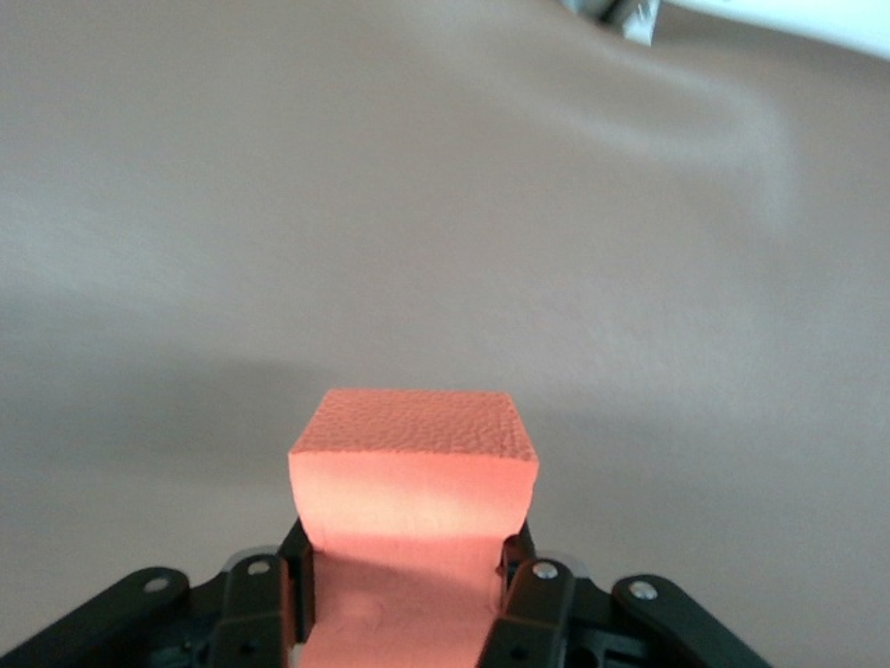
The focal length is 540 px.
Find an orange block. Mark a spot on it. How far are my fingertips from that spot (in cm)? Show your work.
Where the fingertips would meet: pixel (415, 543), depth: about 16.4 cm
Orange block: pixel (412, 480), depth: about 13.1 cm
Forward = object depth - fingertip depth = 13.1 - 16.4 = -3.3 cm
Right of the fingertips: about 0.1 cm
Down from the fingertips: about -2.8 cm
Distance = sqrt(forward^2 + right^2 + down^2) = sqrt((-3.3)^2 + 0.1^2 + (-2.8)^2) = 4.3 cm
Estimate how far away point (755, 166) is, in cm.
38.9
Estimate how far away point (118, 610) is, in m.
0.099
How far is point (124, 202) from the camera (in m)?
0.326
